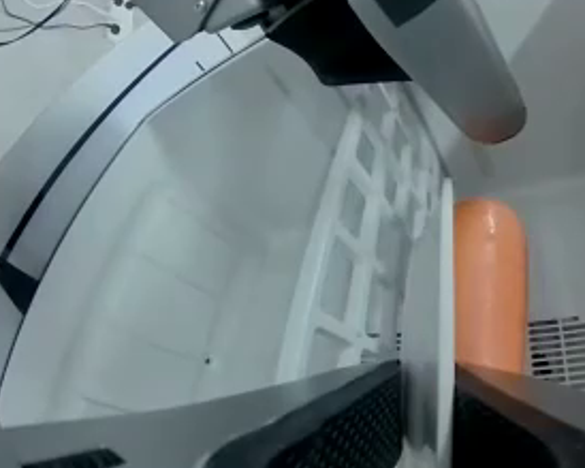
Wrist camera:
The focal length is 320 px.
[request] From pixel (154,73), how far is pixel (165,268) in m? Format: JSON
[reply] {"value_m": 0.251}
[request] How far from the camera would you say pixel (163,308) is in m? Format: JSON
[reply] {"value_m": 0.323}
[request] Tell me the distance from the camera to pixel (144,60). Answer in m. Format: JSON
[reply] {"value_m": 0.397}
[request] Give me the difference in range between pixel (171,167) and pixel (293,26), the first being farther. Answer in m. Format: JSON
[reply] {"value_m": 0.212}
[request] So how far away from us is pixel (154,73) in this picture in m? Format: JSON
[reply] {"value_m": 0.406}
[request] distance from pixel (220,259) to pixel (163,308) in m? Format: JSON
[reply] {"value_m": 0.085}
[request] What is the distance between the camera and pixel (220,259) in m? Format: JSON
[reply] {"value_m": 0.382}
